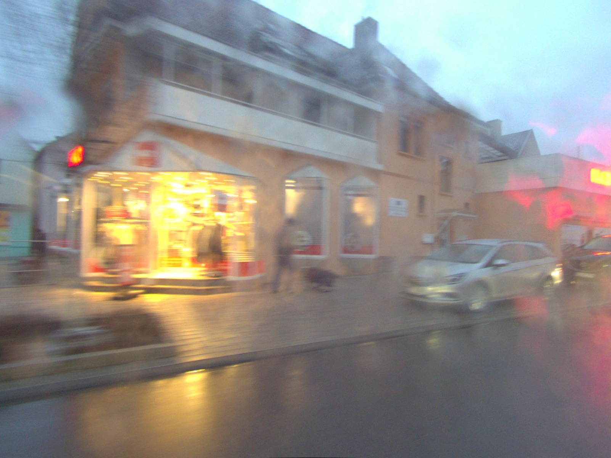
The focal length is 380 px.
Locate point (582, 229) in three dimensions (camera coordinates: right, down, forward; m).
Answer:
(13.31, 0.01, 17.74)

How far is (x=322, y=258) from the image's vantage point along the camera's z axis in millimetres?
12746

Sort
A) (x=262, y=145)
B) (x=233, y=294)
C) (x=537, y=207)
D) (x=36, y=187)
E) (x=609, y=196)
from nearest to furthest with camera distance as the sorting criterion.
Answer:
(x=233, y=294), (x=262, y=145), (x=537, y=207), (x=609, y=196), (x=36, y=187)

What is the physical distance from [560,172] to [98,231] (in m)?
18.2

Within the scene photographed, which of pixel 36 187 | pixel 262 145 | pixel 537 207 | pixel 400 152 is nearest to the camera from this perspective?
pixel 262 145

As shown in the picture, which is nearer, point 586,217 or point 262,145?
point 262,145

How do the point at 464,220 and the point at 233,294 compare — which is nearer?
the point at 233,294

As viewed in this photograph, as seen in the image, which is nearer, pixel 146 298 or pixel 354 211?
pixel 146 298

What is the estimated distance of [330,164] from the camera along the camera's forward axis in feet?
42.7

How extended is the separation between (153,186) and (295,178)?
4.19 m

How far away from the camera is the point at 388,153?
15.0 m

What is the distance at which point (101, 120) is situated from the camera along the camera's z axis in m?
5.35

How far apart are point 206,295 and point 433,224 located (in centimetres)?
1159

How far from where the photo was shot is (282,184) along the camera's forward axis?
11659mm

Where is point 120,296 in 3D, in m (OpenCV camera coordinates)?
(-4.03, 1.41, 8.27)

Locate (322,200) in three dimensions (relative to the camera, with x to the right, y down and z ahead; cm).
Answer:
(53, -83, 1155)

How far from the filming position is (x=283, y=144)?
37.4 feet

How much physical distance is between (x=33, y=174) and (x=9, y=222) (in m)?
6.91

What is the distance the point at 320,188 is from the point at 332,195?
159 cm

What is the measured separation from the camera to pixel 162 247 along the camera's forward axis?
11.6m

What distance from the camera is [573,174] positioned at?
56.1 feet

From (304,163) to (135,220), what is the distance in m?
5.30

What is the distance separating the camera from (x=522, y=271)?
27.7 ft
